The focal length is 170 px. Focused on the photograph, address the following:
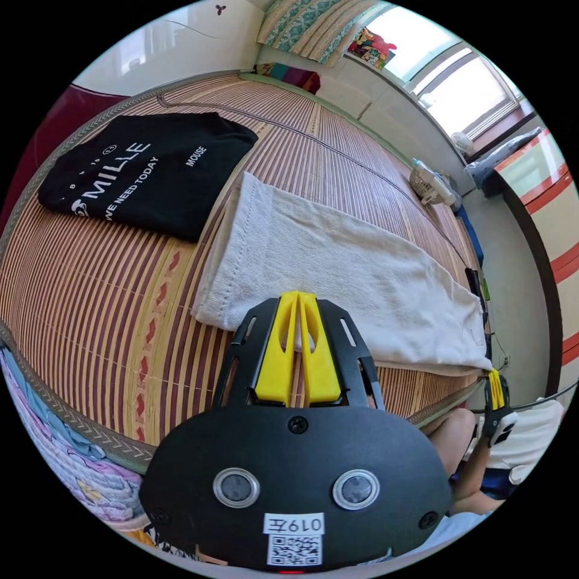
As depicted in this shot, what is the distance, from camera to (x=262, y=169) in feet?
0.856

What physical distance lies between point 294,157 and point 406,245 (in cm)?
31.3

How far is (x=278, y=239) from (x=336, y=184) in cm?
25.4

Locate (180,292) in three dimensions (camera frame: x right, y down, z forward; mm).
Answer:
(-119, -3, 160)

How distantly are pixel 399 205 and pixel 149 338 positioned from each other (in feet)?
2.255

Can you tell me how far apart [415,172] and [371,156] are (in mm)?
364

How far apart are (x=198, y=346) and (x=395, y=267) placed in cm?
33.7

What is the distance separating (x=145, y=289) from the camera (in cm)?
14.3

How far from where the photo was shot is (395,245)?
290 millimetres

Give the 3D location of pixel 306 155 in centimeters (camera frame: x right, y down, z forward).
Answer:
(3.4, -33.8, 33.3)

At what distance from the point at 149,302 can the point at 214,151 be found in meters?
0.260

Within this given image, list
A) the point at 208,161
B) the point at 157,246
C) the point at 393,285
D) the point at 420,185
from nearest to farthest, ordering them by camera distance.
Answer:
the point at 157,246, the point at 208,161, the point at 393,285, the point at 420,185

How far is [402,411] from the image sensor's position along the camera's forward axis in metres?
0.244

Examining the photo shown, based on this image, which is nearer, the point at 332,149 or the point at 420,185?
the point at 332,149

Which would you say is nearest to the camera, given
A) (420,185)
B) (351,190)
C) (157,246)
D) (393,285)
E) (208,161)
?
(157,246)

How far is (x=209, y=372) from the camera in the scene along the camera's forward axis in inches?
5.89

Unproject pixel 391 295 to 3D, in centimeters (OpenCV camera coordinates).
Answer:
(16.9, 0.2, 26.2)

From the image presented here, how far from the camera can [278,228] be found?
0.699 ft

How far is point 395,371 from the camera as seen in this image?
10.00 inches

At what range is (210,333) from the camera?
16.1cm

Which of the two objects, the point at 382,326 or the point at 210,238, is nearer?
the point at 210,238

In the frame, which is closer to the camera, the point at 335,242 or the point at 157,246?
the point at 157,246

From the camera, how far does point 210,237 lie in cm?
19.0
